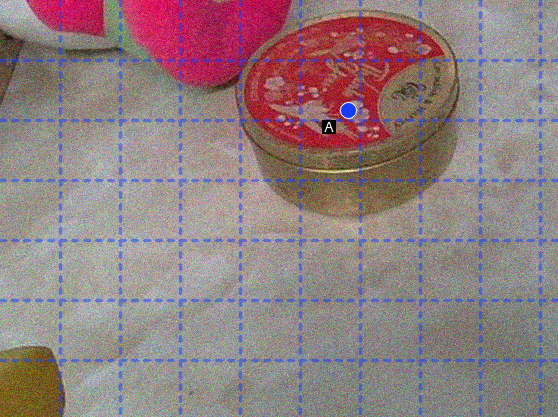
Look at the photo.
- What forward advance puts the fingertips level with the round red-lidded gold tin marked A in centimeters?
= 15.6
